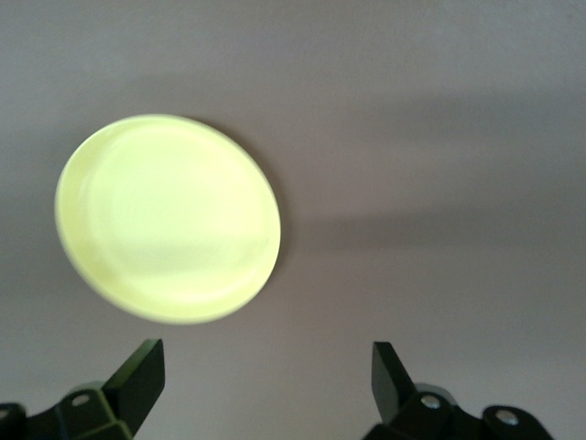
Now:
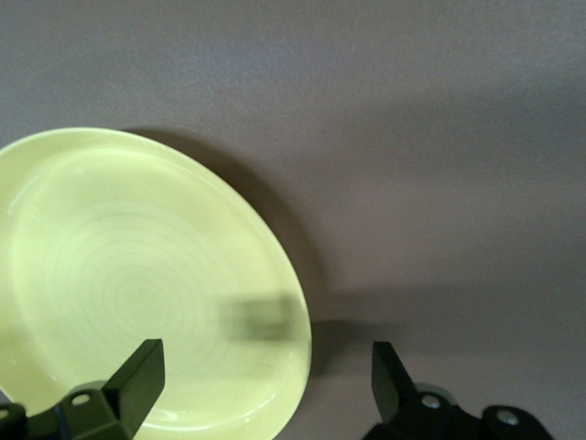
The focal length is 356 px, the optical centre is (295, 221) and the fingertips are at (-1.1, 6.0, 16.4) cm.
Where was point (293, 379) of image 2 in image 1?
[267, 262]
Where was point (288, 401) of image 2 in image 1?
[264, 275]
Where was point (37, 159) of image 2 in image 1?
[116, 134]
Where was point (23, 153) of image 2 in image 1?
[109, 131]
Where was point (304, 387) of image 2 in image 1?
[273, 265]
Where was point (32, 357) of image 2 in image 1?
[101, 257]
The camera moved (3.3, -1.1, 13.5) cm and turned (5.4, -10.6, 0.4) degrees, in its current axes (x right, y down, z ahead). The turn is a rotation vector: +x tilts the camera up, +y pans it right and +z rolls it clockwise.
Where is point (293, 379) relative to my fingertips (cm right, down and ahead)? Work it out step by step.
Match in image 1: (267, 262)
Lens distortion: small
Without the rotation = (267, 262) rotated by (-5.4, 10.6, -0.4) degrees = (334, 297)
Parallax in y = 297 - 379 = -82 px
Pixels from centre = 297 - 221 = 76 px
Depth = (focal length * move down - pixels from centre * move ahead) / parallax = (356 * (-1.1) - 76 * 13.5) / (-82) = (-391.6 - 1026) / (-82) = -1417.6 / (-82) = 17.3 cm
Right of the camera = (x - centre x) * depth / focal length = (293 - 295) * 17.3 / 356 = -0.1 cm
Down from the camera = (y - centre y) * depth / focal length = (379 - 221) * 17.3 / 356 = 7.7 cm
Offset = (right, down, depth) - fingertips = (-0.1, 7.7, 17.3) - (-1.1, 6.0, 16.4) = (1.0, 1.7, 0.9) cm
Between the fingers? no
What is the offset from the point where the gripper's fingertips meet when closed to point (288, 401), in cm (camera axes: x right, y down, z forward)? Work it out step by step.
Match in image 1: (264, 275)
Lens distortion: small
Without the rotation = (264, 275) rotated by (-5.4, 10.6, -0.4) degrees = (331, 310)
Parallax in y = 310 - 401 = -91 px
Pixels from centre = 310 - 221 = 89 px
Depth = (focal length * move down - pixels from centre * move ahead) / parallax = (356 * (-1.1) - 89 * 13.5) / (-91) = (-391.6 - 1201.5) / (-91) = -1593.1 / (-91) = 17.5 cm
Right of the camera ~ -0.3 cm
Down from the camera ~ 9.0 cm
Offset = (right, down, depth) - fingertips = (-0.3, 9.0, 17.5) - (-1.1, 6.0, 16.4) = (0.8, 3.0, 1.1) cm
Between the fingers? no
